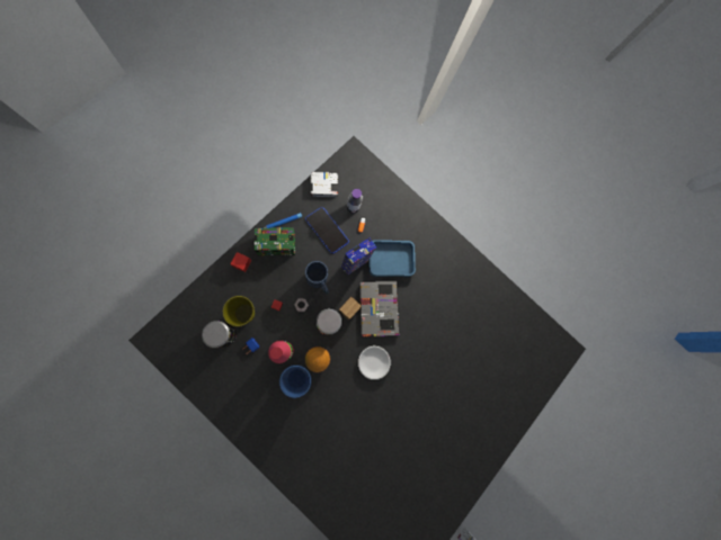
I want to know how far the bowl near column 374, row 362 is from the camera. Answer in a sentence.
The z-distance from the camera to the bowl near column 374, row 362 is 3.8 ft.

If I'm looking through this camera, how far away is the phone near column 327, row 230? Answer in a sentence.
The phone near column 327, row 230 has a depth from the camera of 4.1 ft.

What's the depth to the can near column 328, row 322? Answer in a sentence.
From the viewpoint of this photo, the can near column 328, row 322 is 3.5 ft away.

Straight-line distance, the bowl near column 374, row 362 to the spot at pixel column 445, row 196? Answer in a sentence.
The distance of the bowl near column 374, row 362 from the spot at pixel column 445, row 196 is about 4.6 ft.

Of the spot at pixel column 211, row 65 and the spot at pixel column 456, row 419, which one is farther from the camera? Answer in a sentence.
Between the spot at pixel column 456, row 419 and the spot at pixel column 211, row 65, the more distant from the lens is the spot at pixel column 211, row 65.

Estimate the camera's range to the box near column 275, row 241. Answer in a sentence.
The range from the camera to the box near column 275, row 241 is 3.7 ft.

